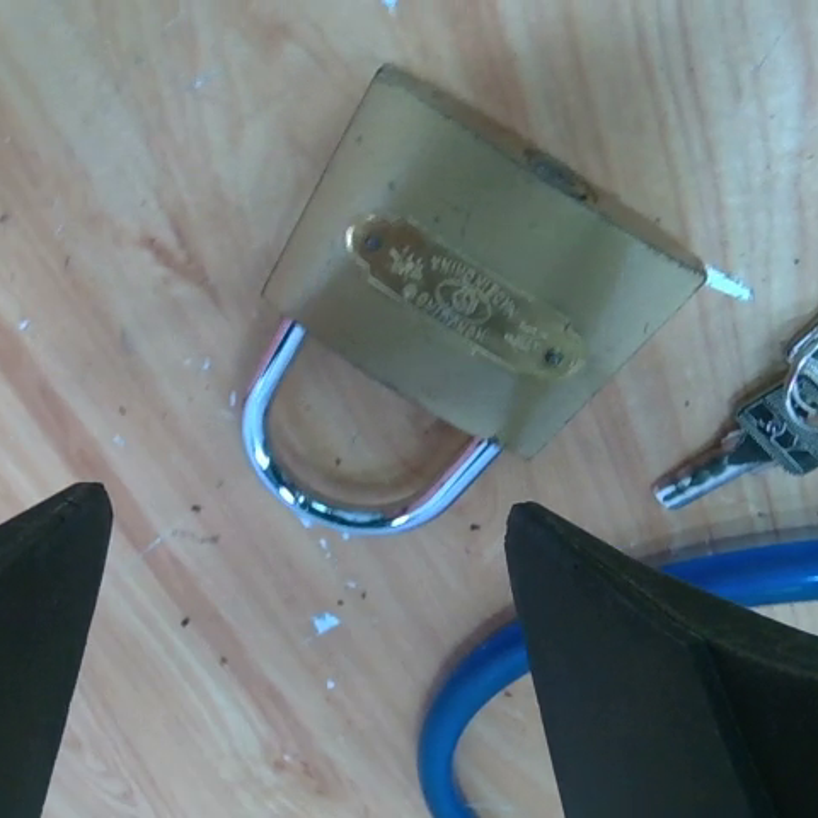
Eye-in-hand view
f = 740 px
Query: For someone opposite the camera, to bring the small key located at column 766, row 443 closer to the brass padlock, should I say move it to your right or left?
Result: right
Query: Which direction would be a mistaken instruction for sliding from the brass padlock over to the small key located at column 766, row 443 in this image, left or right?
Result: left
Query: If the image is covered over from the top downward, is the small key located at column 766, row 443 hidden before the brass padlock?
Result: no
